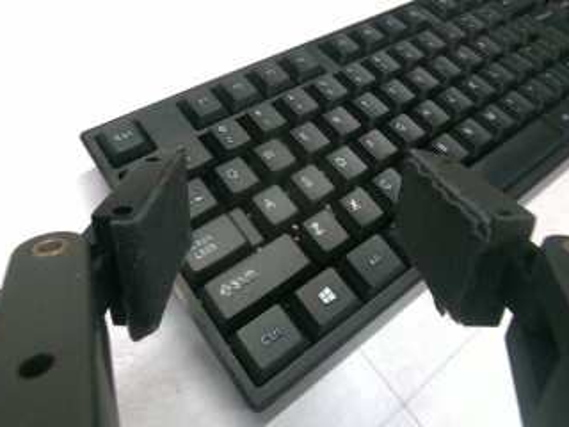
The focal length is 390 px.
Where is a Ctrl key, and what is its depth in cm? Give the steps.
Pixel: (269, 342)
Edge pixels: (242, 364), (292, 324)
Apparent size = √((292 − 242)² + (364 − 324)²) = 64 px
Real size ≈ 2.0 cm
Distance = focal length × real size / apparent size = 390 × 2.0 / 64 = 12.2 cm
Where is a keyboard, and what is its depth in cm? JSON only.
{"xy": [489, 84], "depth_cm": 20.4}
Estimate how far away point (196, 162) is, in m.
0.15
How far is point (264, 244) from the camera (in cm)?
14.4
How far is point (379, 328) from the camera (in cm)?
14.6
